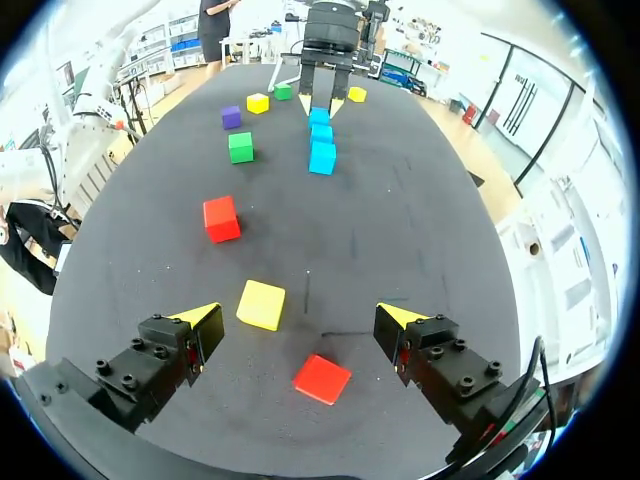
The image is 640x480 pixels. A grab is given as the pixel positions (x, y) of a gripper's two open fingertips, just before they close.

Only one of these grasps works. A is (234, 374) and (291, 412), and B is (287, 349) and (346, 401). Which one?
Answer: B

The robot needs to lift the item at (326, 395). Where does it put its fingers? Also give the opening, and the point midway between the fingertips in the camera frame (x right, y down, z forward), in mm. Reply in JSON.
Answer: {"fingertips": [[289, 361], [346, 390]], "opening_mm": 54, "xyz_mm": [9, 113, 138]}

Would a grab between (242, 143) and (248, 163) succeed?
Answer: Yes

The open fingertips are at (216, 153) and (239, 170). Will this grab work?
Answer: No

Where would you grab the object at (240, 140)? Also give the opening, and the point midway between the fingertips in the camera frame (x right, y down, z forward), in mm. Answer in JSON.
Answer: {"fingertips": [[223, 156], [260, 151]], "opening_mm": 51, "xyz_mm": [-88, -108, 263]}

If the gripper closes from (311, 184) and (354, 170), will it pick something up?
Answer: No

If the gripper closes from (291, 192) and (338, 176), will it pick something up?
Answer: No

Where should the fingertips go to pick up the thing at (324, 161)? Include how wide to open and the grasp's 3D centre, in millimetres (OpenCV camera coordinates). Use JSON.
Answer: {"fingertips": [[302, 160], [339, 165]], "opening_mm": 51, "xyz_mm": [19, -93, 268]}

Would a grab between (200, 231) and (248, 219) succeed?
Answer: Yes

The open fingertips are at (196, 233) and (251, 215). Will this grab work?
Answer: Yes

